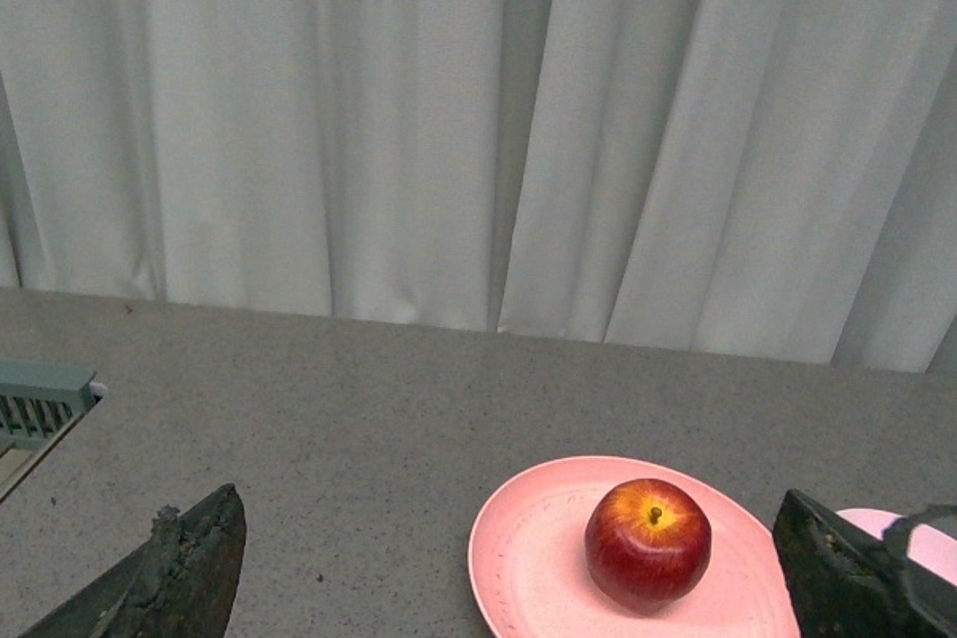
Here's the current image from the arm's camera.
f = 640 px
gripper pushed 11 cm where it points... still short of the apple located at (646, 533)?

Yes.

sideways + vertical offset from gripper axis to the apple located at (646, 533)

Right 0.114 m, then down 0.204 m.

